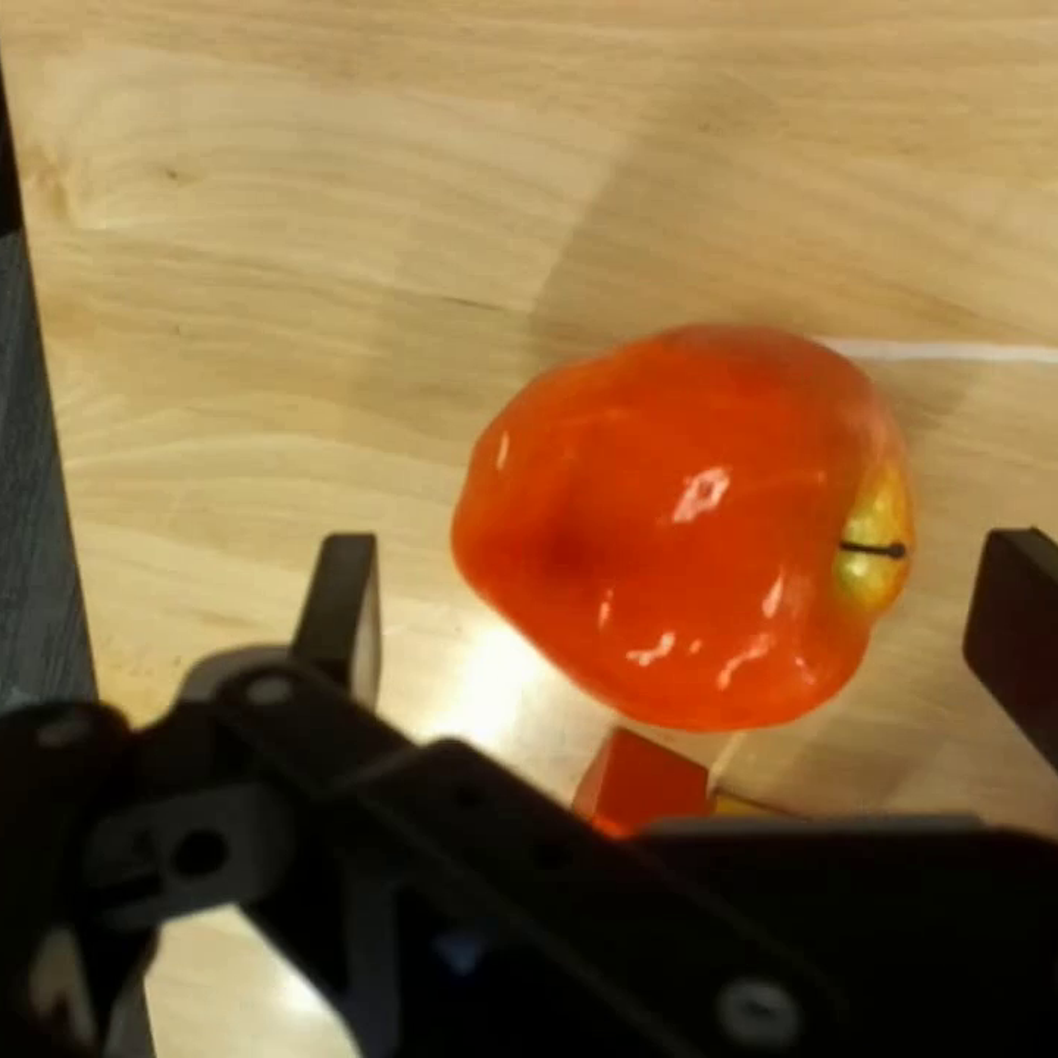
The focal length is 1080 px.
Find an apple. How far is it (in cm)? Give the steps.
Pixel: (684, 528)
Edge pixels: (527, 642), (903, 456)
Size in pixels = √((903 − 527)² + (642 − 456)²) = 419 px
True size ≈ 7.3 cm
Depth = focal length × true size / size in pixels = 1080 × 7.3 / 419 = 18.8 cm
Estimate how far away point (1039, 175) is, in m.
0.197
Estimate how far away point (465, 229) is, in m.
0.233
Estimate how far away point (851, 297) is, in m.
0.218
